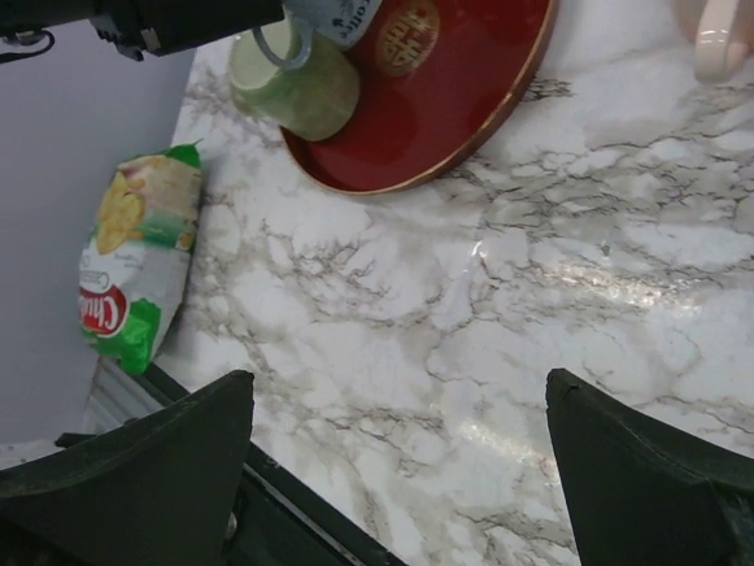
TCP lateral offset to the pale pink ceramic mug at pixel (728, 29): 153 millimeters to the right.
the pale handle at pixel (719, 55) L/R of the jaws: Right.
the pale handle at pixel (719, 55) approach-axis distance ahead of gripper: 168 millimeters.
